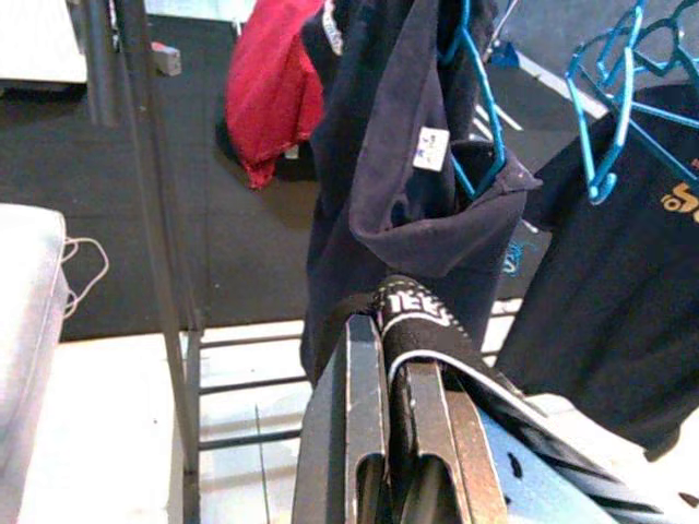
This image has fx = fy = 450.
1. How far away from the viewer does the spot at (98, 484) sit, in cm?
around 83.1 cm
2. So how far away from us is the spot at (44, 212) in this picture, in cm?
around 84.5 cm
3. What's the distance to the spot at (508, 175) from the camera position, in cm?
around 31.4 cm
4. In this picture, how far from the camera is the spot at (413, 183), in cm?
around 33.5 cm
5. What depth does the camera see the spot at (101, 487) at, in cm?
around 82.8 cm
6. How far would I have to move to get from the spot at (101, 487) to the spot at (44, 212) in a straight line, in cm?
around 53.0 cm
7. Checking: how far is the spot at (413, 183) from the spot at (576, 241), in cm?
around 49.0 cm
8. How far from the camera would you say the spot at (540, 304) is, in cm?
around 78.5 cm
